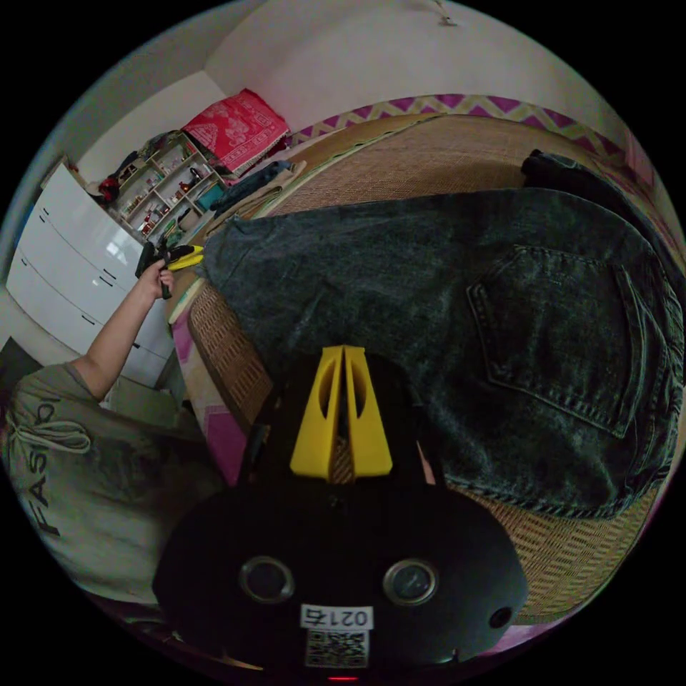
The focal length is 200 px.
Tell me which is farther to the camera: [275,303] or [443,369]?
[275,303]

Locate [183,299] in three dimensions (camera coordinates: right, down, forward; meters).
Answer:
(-0.610, -0.189, 0.606)

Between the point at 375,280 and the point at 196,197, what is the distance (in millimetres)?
4044

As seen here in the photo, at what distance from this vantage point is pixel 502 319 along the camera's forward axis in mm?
182

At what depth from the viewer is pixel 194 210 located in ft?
7.758

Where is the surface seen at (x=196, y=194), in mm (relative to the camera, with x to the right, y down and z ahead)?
(-2510, -2601, 2228)

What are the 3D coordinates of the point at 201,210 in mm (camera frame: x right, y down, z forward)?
(-2439, -2338, 2417)

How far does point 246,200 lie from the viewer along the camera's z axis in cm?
75.4

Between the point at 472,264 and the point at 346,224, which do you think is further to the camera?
the point at 346,224

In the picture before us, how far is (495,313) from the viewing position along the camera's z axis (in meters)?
0.189

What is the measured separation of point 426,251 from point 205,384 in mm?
499

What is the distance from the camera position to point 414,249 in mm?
285

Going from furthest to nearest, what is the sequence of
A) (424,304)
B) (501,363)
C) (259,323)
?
(259,323) > (424,304) > (501,363)

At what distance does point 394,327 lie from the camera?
0.806 feet

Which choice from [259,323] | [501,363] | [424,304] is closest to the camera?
[501,363]

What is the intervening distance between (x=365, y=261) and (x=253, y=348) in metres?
0.249

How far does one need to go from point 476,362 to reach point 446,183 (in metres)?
0.465

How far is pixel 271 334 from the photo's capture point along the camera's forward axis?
1.075ft

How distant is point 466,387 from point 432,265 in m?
0.176

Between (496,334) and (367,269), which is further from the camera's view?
(367,269)

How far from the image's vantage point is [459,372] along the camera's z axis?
19.2cm

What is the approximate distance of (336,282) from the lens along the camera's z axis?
31.6cm

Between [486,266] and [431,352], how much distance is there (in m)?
0.141
